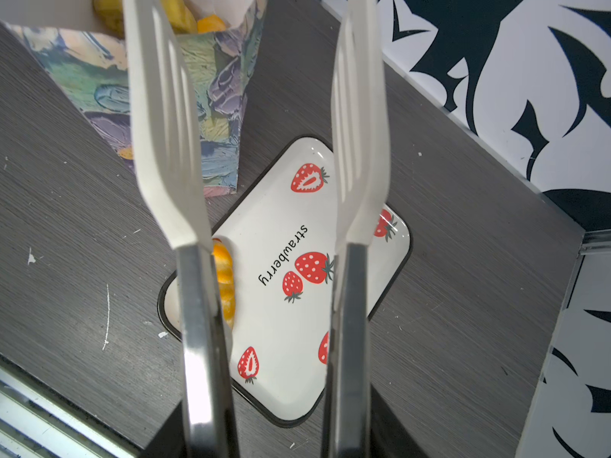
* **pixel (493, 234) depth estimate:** 531 mm.
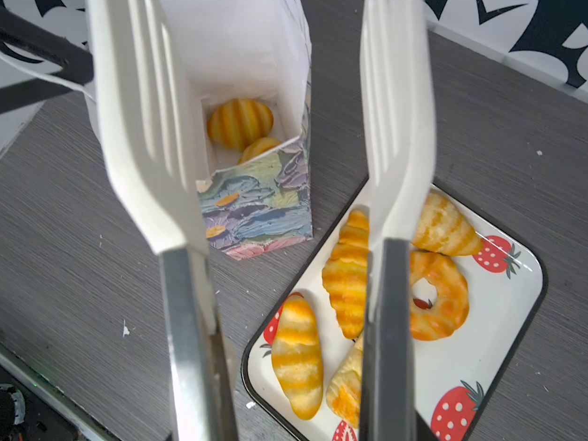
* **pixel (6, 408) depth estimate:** 390 mm.
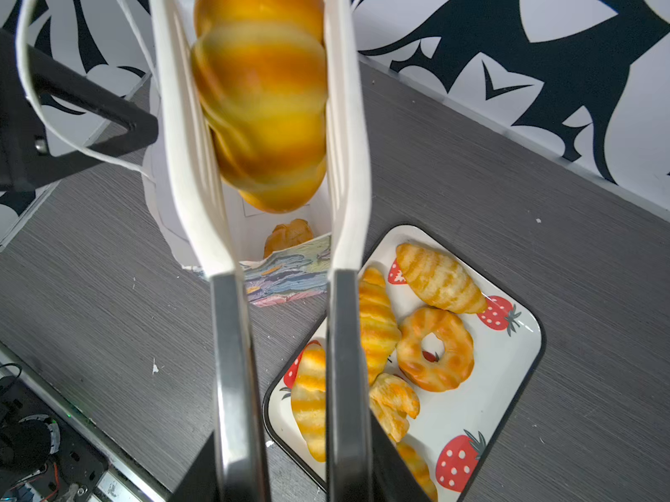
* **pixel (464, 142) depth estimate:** 525 mm.
